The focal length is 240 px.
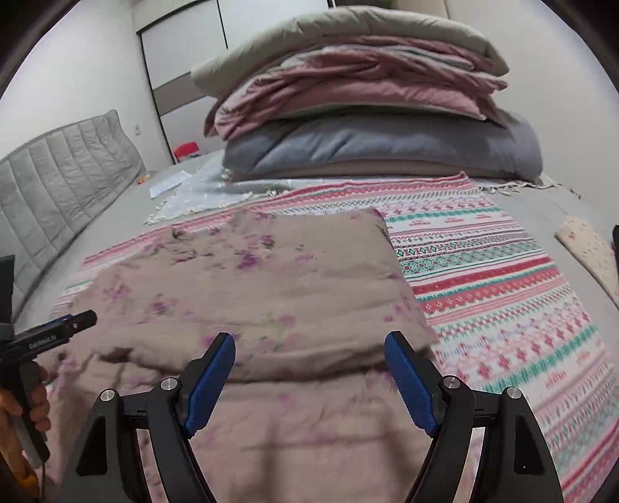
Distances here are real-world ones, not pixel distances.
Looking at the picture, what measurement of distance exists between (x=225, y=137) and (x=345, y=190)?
33.6 cm

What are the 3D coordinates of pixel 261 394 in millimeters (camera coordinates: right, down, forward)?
(-44, 113, 191)

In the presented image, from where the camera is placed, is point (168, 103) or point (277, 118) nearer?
point (277, 118)

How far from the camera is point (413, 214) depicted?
40.6cm

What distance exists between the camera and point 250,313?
222 millimetres

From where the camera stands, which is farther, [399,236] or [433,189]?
[433,189]

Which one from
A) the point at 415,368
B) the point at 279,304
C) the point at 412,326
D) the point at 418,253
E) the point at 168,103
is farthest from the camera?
the point at 168,103

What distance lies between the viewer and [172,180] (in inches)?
34.99

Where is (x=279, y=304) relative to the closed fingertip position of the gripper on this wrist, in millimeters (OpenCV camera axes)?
(-31, -2, 98)

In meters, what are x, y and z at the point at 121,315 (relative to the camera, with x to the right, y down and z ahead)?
(-0.269, 0.066, 0.258)

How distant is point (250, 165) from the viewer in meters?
0.569

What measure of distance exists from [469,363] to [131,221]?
925mm

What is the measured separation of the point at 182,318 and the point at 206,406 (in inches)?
7.33

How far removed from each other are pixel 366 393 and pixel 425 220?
324 mm

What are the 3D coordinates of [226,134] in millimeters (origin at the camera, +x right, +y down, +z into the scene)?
(-212, -340, 511)

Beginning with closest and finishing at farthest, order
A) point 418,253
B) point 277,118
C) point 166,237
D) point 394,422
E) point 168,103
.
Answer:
point 394,422 < point 418,253 < point 166,237 < point 277,118 < point 168,103

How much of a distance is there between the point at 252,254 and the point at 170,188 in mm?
752

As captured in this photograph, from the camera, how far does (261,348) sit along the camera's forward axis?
198 mm

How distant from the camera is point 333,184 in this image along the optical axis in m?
0.517

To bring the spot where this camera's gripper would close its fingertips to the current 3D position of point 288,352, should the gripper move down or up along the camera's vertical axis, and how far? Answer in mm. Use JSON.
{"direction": "down", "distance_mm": 34}

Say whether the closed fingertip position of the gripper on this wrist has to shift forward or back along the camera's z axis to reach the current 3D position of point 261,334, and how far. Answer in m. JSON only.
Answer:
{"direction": "forward", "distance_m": 0.076}

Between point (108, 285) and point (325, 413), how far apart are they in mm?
417

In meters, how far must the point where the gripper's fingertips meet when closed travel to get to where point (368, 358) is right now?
0.080

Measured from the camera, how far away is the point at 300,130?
1.763 feet

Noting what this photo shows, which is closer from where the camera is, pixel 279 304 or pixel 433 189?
pixel 279 304

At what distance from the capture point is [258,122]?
0.510m

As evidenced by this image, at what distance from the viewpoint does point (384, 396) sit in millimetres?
173
